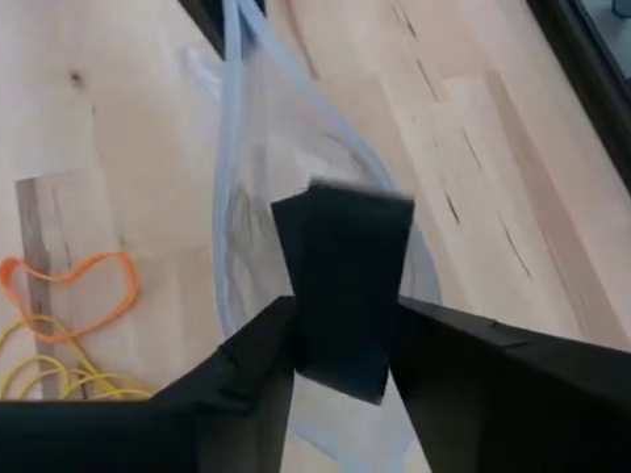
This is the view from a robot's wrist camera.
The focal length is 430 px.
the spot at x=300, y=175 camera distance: 0.241m.
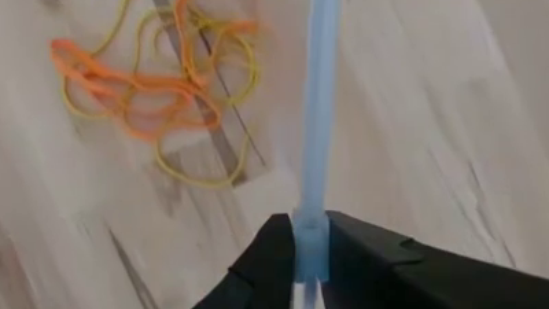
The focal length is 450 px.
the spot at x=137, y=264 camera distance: 0.234m.
